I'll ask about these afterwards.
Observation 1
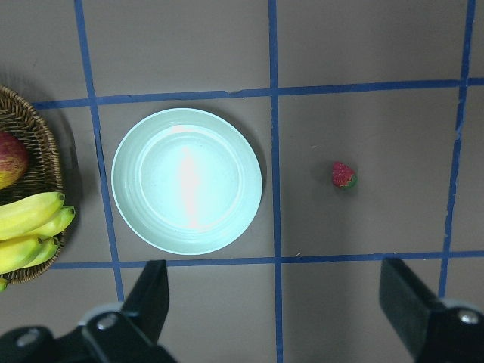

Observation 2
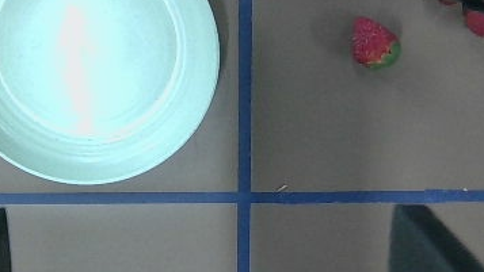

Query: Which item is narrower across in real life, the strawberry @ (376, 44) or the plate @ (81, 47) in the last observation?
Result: strawberry
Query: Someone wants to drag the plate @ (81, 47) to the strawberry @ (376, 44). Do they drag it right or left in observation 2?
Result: right
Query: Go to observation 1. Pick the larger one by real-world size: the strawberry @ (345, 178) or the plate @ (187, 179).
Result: plate
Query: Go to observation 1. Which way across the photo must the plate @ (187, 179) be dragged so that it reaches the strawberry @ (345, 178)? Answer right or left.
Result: right
